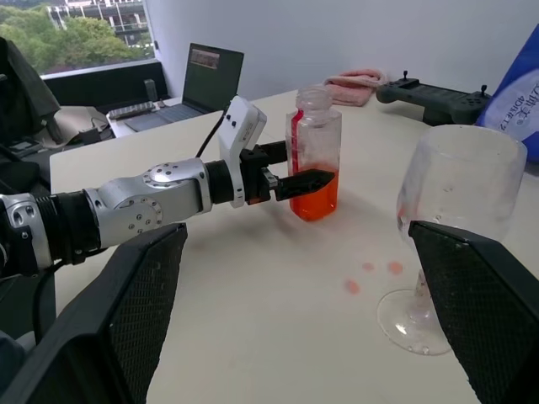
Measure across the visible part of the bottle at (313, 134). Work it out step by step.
Physical span ≈ 16.7 cm
Edges: (310, 221), (315, 86)
Apparent span = √((315 − 310)² + (221 − 86)²) = 135 px
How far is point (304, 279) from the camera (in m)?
0.357
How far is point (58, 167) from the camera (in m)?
0.625
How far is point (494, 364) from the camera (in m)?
0.067
